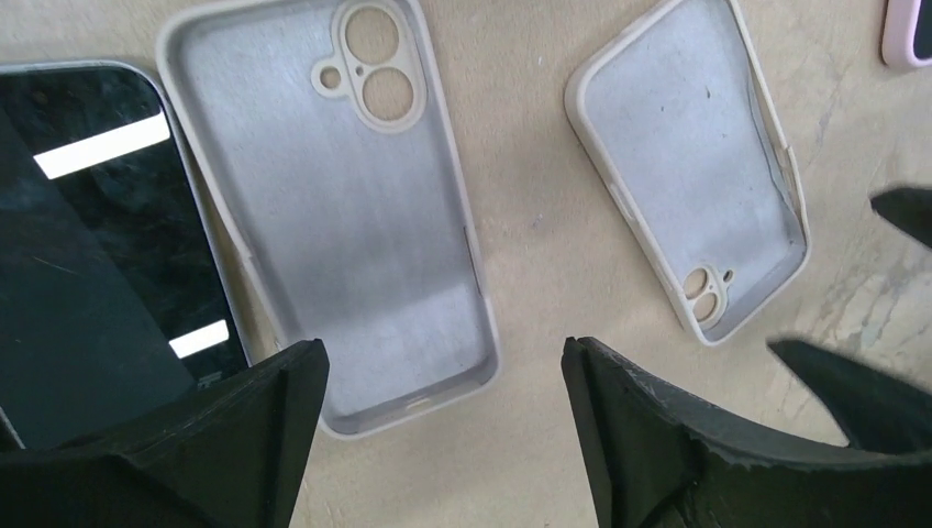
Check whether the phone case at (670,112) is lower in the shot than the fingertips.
No.
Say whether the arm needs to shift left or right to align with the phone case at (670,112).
Right, that's it.
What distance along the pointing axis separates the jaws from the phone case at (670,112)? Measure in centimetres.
Around 9.3 cm to go.
